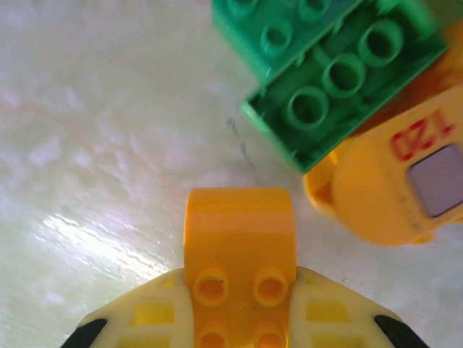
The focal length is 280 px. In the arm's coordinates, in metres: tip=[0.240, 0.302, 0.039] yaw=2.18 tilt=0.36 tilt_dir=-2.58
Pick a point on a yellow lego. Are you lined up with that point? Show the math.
Yellow lego: pixel (240, 293)
Where the gripper would land: (238, 285)
Offset right in the picture ≈ 0.000 m
Offset up in the picture ≈ 0.004 m
Picture right, in the arm's axes = (cos(yaw), sin(yaw)) = (cos(2.18), sin(2.18)) = (-0.572, 0.820)
Picture up, in the arm's axes = (-sin(yaw), cos(yaw)) = (-0.820, -0.572)
Move = offset right · picture right + offset up · picture up = 0.000 · (-0.572, 0.820) + 0.004 · (-0.820, -0.572) = (-0.003, -0.002) m
New position = tip + move = (0.240, 0.302) + (-0.003, -0.002) = (0.237, 0.300) m
Length of the move = √((-0.003)² + (-0.002)²) = 0.004 m
Lined up (within 0.02 m)? 0.004 < 0.02, so yes
